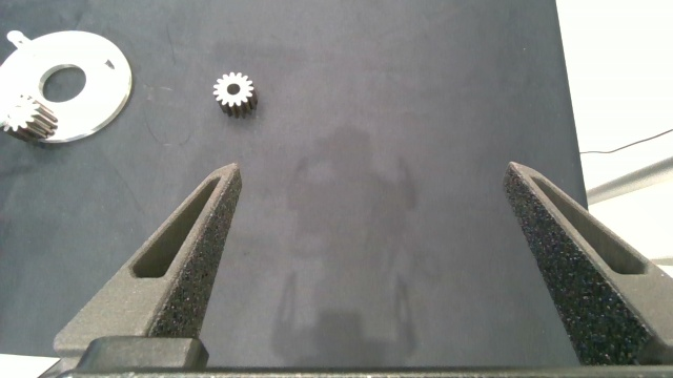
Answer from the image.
Would a ruler show the gear at pixel (235, 92) as wider than 2.6 inches?
No.
